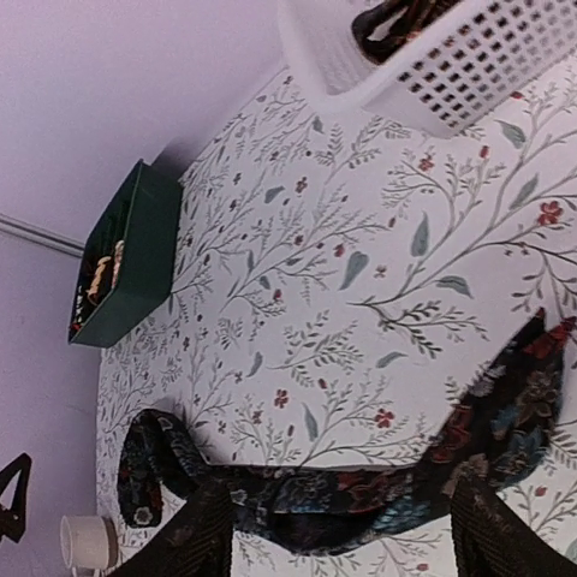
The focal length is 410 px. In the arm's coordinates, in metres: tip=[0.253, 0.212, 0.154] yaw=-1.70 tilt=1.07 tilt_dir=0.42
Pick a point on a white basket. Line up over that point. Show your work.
White basket: pixel (480, 53)
Where the gripper would land: (510, 463)
Error right in the image ≈ 0.043 m (measured in the arm's xy plane; from this camera angle, the point appears left of the landing spot)
Error up in the image ≈ 0.211 m
Image right, in the arm's axes = (cos(yaw), sin(yaw)) = (cos(-1.70), sin(-1.70)) = (-0.129, -0.992)
Image up, in the arm's axes = (-sin(yaw), cos(yaw)) = (0.992, -0.129)
Move = error right · image right + error up · image up = 0.043 · (-0.129, -0.992) + 0.211 · (0.992, -0.129) = (0.204, -0.070) m
Target = tip + move = (0.253, 0.212) + (0.204, -0.070) = (0.457, 0.142) m
Length of the move = √(0.204² + (-0.070)²) = 0.216 m
Lined up before moving (within 0.02 m)? 0.216 ≥ 0.02, so no
